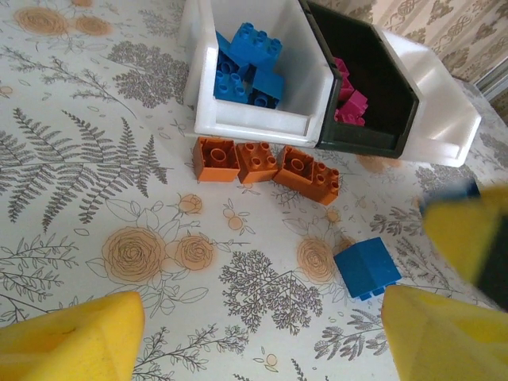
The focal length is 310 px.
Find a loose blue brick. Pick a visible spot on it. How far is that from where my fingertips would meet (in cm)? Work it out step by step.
Where the fingertips would meet: pixel (262, 304), depth ≈ 9.4 cm
Loose blue brick: pixel (367, 267), depth ≈ 24.9 cm
Forward = object depth − fingertip depth = 24.9 − 9.4 = 15.5 cm
Right of the fingertips ≈ 8.7 cm
Down from the fingertips ≈ 2.8 cm
Distance = √(forward² + right² + down²) = √(15.5² + 8.7² + 2.8²) = 18.0 cm
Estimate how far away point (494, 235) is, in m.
0.127
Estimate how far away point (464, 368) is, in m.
0.058
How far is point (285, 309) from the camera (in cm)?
23.1
